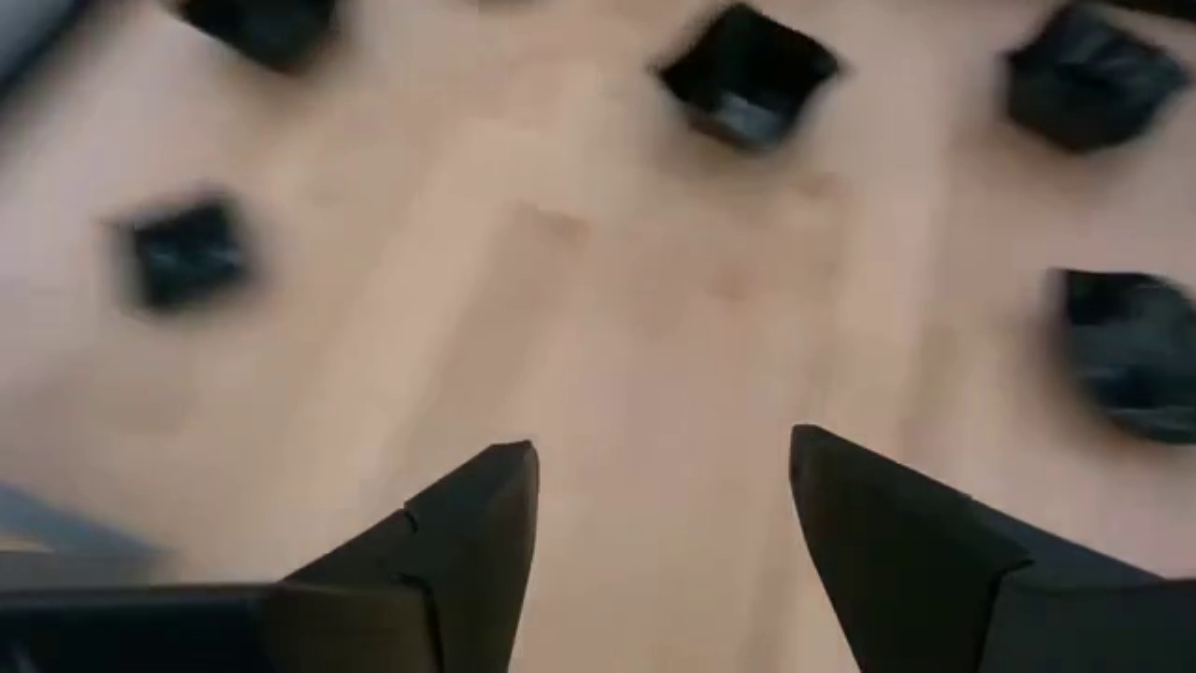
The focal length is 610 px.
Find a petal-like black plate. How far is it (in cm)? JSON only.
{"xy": [1127, 315], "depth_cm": 29.9}
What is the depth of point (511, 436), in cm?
29.7
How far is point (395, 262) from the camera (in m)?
0.333
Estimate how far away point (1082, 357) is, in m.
0.297
